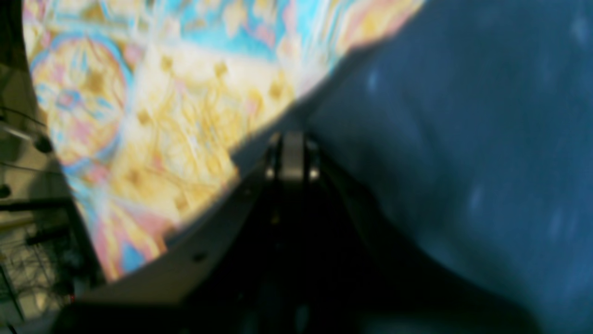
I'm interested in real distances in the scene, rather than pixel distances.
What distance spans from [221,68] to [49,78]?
0.12 meters

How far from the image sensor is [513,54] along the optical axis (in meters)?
0.11

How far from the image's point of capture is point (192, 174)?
5.46 inches

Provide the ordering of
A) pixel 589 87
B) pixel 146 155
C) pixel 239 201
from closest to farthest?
pixel 239 201 < pixel 589 87 < pixel 146 155

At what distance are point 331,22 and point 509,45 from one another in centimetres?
8.2

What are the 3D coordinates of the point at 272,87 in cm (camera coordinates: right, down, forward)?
(-1.3, -4.1, 13.2)

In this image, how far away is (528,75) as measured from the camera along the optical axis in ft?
0.36

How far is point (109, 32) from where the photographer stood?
5.99 inches

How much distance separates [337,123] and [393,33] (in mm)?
51

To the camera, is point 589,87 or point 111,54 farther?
point 111,54

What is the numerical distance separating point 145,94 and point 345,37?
0.12 m

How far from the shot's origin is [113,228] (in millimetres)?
146

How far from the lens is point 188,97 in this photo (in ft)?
0.46

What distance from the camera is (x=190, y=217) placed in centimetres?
13.8

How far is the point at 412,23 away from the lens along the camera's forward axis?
0.12 metres

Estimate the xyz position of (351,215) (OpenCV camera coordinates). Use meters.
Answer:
(0.015, 0.013, 0.070)

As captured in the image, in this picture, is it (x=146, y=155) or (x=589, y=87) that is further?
(x=146, y=155)

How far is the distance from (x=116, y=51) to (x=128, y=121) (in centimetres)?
4.4

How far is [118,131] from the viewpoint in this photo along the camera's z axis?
148 millimetres

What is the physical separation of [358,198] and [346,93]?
0.06 meters

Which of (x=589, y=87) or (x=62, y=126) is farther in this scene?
(x=62, y=126)

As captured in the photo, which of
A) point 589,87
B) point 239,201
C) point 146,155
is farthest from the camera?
point 146,155

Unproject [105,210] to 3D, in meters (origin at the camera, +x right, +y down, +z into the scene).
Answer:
(-0.112, 0.025, 0.148)
